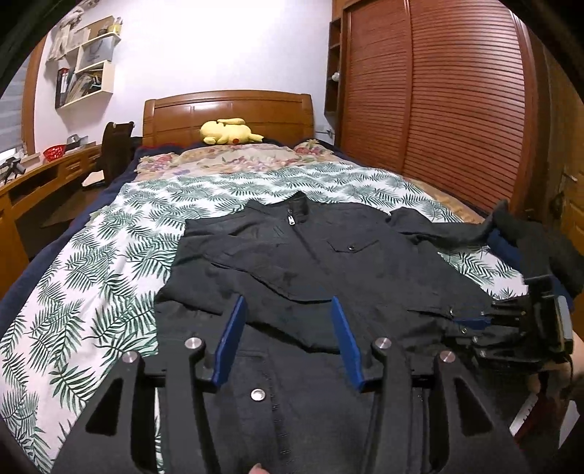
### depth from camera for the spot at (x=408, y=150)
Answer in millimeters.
The spot at (x=408, y=150) sits about 1009 mm away.

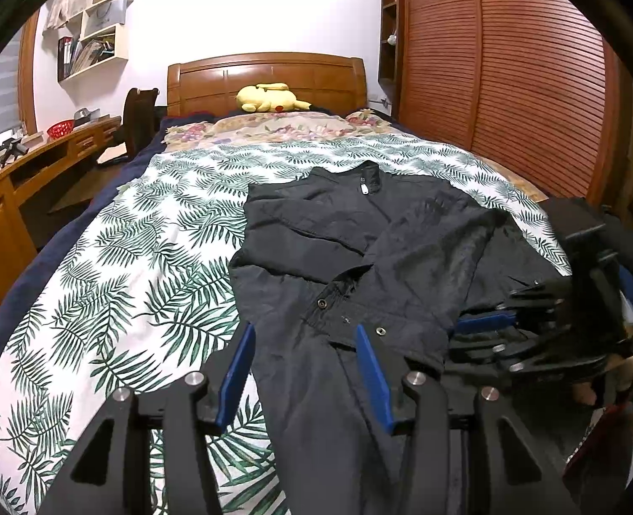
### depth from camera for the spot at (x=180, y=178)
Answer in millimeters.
The spot at (x=180, y=178) sits about 605 mm away.

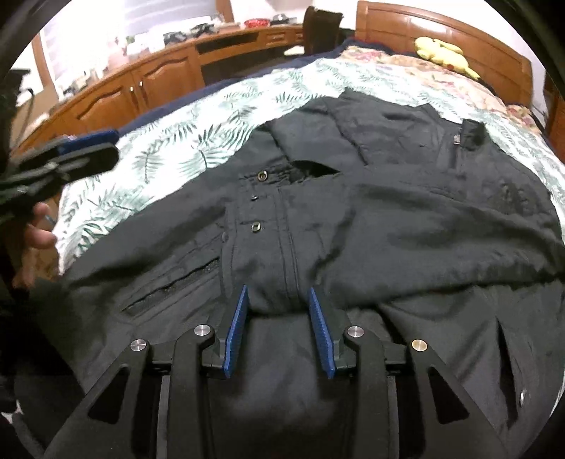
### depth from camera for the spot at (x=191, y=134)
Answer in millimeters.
The spot at (x=191, y=134) sits about 345 mm away.

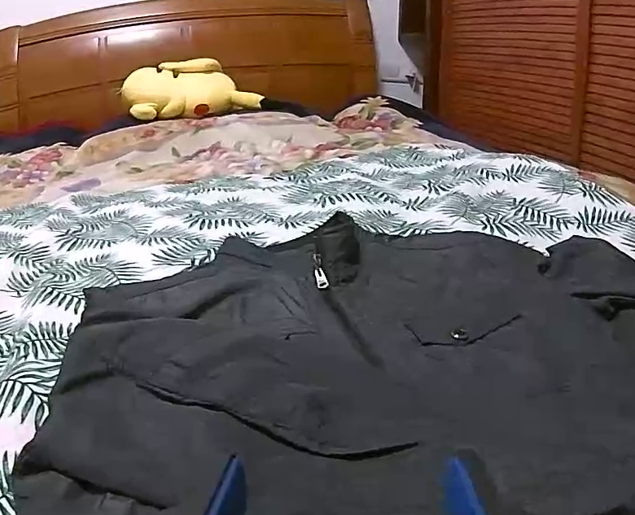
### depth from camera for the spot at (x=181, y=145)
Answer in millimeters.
The spot at (x=181, y=145) sits about 1385 mm away.

